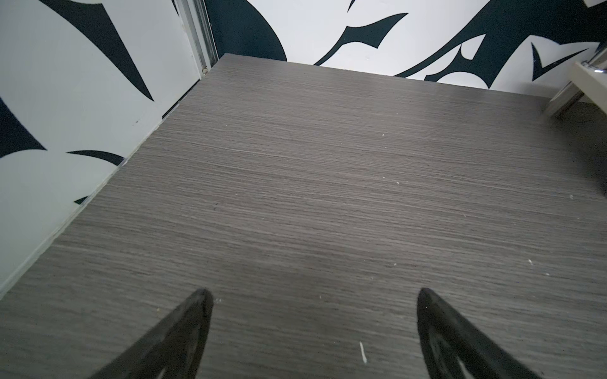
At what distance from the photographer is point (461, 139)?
0.910 ft

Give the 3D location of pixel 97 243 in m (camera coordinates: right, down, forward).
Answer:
(-0.172, 0.047, 0.170)

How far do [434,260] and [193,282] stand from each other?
0.19 m

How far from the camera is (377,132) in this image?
0.28m

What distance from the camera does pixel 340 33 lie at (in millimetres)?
370

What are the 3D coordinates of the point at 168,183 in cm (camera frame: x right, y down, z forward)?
(-14.2, 0.2, 20.9)

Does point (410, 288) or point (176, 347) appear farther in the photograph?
point (410, 288)

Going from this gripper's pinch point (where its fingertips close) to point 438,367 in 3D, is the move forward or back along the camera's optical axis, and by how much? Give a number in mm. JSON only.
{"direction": "back", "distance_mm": 19}

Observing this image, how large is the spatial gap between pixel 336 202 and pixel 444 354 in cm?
14.1

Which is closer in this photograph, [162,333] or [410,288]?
[162,333]

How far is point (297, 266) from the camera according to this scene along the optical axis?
0.17 metres

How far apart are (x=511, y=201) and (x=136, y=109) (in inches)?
18.94

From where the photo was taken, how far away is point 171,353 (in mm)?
79

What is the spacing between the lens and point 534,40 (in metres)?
0.34

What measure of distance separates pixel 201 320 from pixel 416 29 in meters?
0.45

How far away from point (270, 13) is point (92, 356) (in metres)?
0.44

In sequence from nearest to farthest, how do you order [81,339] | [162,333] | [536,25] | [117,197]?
[162,333]
[81,339]
[117,197]
[536,25]

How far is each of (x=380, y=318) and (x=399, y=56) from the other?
397 mm

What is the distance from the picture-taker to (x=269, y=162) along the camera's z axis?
0.23m

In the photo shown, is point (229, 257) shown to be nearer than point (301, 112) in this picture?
Yes

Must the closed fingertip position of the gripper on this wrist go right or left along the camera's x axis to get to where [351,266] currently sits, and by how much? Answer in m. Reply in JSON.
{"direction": "right", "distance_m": 0.033}

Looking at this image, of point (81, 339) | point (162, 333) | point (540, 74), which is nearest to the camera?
point (162, 333)

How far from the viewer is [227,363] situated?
129 millimetres

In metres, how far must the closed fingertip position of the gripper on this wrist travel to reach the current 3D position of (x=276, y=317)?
0.07

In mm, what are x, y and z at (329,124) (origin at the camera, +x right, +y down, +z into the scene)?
(24, -70, 282)

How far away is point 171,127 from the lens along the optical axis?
25.9cm

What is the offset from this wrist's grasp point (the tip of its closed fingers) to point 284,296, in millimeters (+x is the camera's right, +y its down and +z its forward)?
(-19, 27, 59)
